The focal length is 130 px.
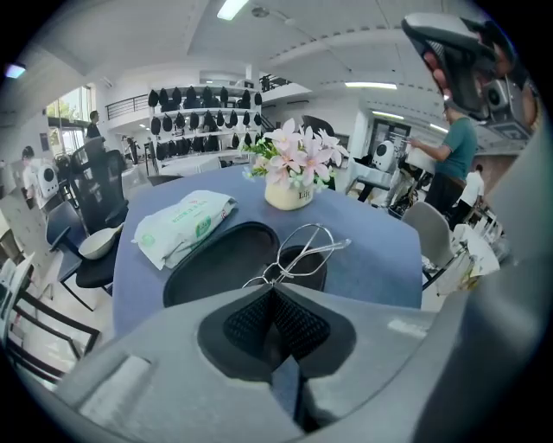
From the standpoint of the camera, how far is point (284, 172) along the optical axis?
0.236 m

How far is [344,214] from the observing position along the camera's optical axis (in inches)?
12.26

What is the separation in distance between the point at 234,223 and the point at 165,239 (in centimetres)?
13.4

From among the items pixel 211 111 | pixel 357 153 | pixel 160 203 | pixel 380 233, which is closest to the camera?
pixel 380 233

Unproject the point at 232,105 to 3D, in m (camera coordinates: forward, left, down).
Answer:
(1.947, 0.777, -2.177)

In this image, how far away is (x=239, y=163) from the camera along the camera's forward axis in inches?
110.44

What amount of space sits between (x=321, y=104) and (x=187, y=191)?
20.427 ft

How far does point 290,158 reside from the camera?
218 mm

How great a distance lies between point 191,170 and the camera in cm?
132.3

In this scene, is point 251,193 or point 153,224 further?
point 251,193

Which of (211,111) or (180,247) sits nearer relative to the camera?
(180,247)

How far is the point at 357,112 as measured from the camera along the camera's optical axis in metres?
3.474

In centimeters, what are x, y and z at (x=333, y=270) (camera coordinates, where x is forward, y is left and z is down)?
(18.4, -9.3, 7.8)

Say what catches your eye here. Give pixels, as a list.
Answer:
- case (212, 260)

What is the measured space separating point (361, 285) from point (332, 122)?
602.7cm

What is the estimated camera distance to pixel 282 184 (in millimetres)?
254

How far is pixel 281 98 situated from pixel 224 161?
4.481 meters

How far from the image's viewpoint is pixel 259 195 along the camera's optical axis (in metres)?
0.378
